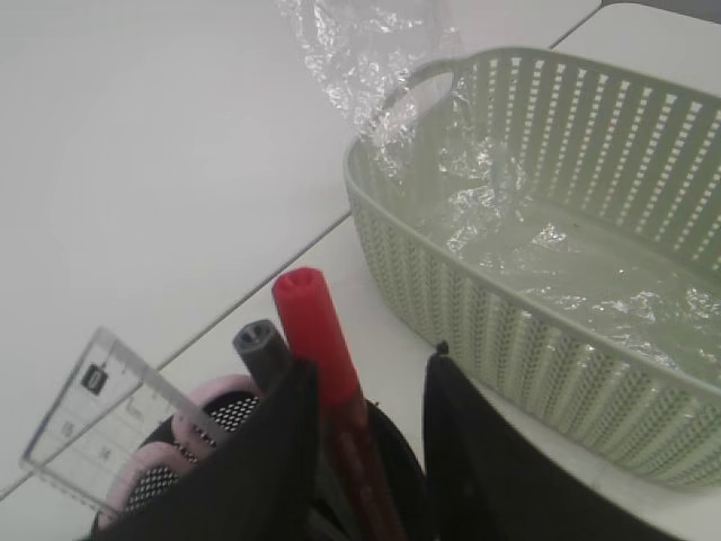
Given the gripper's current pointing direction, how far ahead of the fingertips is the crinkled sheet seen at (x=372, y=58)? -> About 16.5 centimetres
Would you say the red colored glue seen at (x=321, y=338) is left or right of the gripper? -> Left
